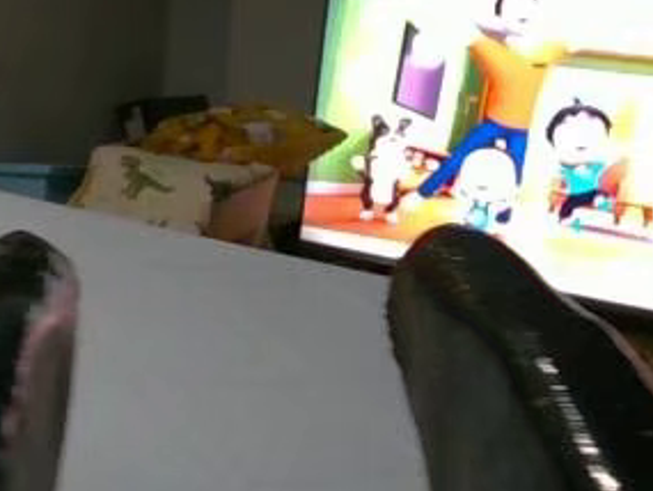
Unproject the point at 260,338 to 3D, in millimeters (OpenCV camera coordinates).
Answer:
(-49, 66, 673)

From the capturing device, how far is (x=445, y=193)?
1.938 metres

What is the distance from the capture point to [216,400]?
562 mm

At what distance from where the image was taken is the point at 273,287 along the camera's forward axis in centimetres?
81.2

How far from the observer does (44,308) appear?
0.079 m

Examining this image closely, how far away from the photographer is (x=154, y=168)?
5.063ft

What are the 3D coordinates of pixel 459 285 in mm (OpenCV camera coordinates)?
(12, 4, 88)

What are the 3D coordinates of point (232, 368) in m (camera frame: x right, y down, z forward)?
(-0.062, 0.079, 0.608)

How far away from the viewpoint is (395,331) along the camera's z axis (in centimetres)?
10.5

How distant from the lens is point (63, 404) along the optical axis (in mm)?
82

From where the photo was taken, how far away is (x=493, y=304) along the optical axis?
84 millimetres

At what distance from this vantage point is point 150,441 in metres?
0.507
